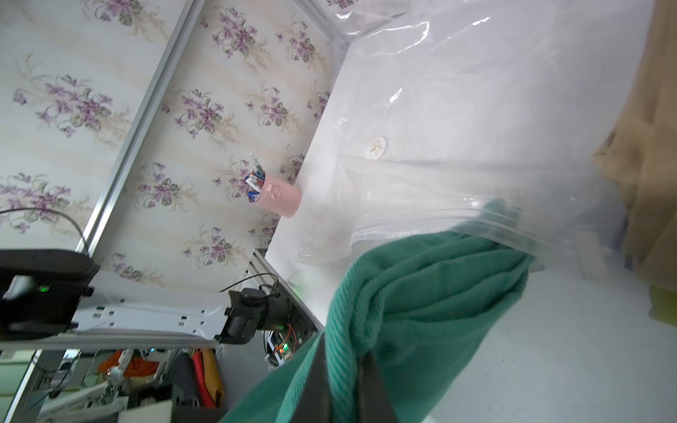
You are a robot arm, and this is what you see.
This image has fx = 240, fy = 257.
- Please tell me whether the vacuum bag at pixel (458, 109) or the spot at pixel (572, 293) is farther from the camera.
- It would be the vacuum bag at pixel (458, 109).
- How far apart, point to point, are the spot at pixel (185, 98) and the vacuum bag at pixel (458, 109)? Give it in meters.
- The distance is about 0.649 m.
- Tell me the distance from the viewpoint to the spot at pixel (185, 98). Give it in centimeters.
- It's roughly 61.6 cm from the lens.
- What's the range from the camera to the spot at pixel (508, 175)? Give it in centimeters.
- Estimated at 30.3 cm.
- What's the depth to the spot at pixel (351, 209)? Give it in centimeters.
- I'd estimate 50.0 cm.
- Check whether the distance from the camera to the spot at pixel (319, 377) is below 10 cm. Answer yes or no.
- Yes
